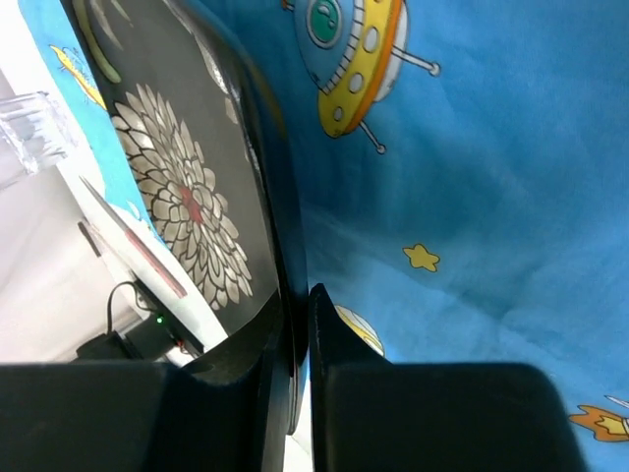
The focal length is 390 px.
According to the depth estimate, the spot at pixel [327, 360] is 7.6 centimeters from the camera.
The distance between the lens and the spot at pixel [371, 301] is 16.6 centimeters.
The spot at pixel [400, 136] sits 10.7 centimeters from the camera.
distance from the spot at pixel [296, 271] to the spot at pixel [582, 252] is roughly 7.5 centimeters
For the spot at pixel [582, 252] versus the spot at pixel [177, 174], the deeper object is the spot at pixel [177, 174].
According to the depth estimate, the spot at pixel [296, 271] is 12.0 centimeters from the camera.
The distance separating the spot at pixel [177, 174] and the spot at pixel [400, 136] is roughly 13.9 centimeters.
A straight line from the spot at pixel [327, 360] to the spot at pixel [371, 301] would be 9.2 centimeters long.
